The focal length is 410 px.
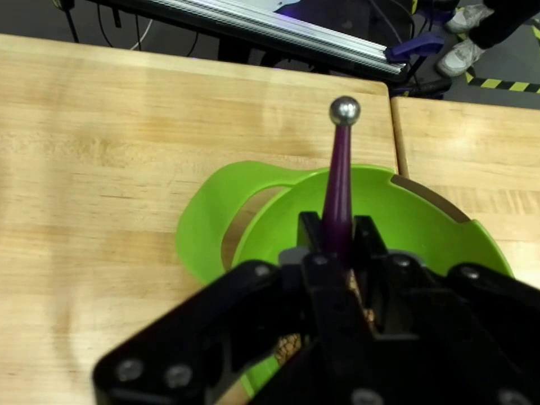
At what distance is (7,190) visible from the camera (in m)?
0.314

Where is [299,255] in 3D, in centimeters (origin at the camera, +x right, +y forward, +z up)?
(1.1, 14.9, -1.9)

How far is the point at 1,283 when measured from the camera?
29.1 centimetres

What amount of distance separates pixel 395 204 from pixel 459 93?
5.822 ft

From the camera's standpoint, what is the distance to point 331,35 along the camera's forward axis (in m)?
0.629

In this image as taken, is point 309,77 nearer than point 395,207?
No

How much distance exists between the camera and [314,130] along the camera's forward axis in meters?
0.385

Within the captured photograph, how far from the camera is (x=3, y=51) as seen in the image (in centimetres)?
35.4

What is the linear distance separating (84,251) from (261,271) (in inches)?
9.27

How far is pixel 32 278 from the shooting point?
296mm

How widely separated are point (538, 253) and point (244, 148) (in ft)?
0.939

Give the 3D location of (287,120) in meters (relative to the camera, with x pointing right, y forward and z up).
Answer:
(0.016, 0.384, 0.076)

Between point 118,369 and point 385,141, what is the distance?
0.356m

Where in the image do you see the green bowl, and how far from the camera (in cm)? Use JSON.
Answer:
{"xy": [410, 228], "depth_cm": 30.9}

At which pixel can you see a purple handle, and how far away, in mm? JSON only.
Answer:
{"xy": [338, 185], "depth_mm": 164}

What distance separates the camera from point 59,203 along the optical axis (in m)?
0.318

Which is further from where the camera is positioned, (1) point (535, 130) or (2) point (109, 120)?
(1) point (535, 130)

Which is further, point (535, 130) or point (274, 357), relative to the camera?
point (535, 130)

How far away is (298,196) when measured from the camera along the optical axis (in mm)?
276
